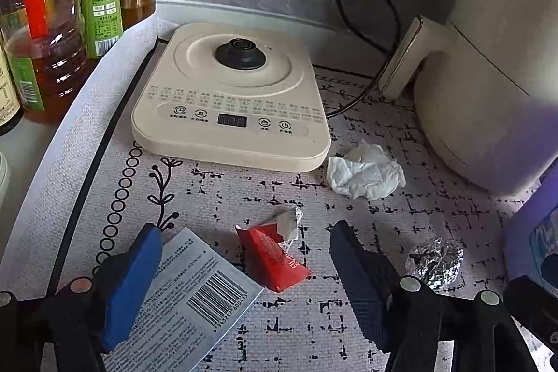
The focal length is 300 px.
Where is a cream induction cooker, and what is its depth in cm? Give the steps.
Location: (226, 94)
Edge pixels: (146, 84), (322, 106)
Apparent size = √((322 − 146)² + (106 − 84)²) = 177 px
Physical size ≈ 16.8 cm
Depth = focal length × physical size / apparent size = 300 × 16.8 / 177 = 28.5 cm
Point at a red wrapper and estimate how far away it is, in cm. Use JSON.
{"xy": [267, 263], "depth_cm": 16.6}
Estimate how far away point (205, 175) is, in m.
0.239
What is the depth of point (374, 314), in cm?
6.8
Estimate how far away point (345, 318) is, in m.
0.171
